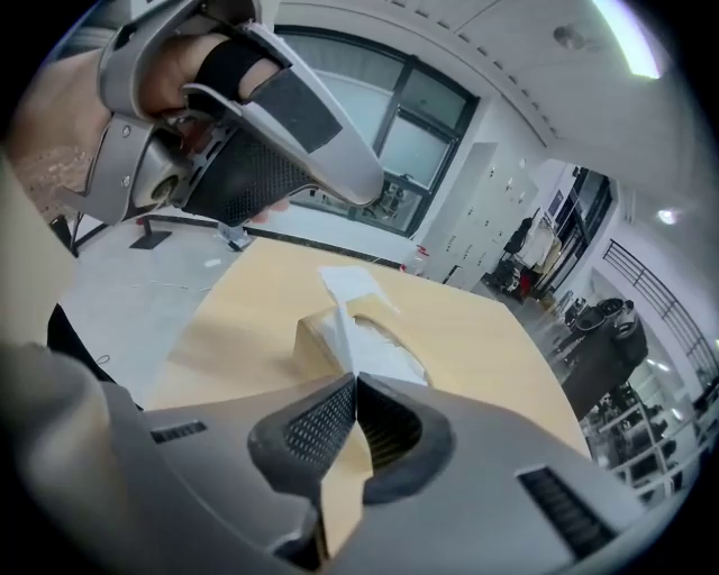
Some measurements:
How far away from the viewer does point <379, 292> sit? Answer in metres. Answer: 0.381 metres.
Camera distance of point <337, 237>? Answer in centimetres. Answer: 205.3 centimetres.
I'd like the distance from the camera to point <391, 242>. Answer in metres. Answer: 2.231 metres.
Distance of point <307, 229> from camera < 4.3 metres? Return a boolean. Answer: True
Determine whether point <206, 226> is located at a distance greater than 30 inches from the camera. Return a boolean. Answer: True
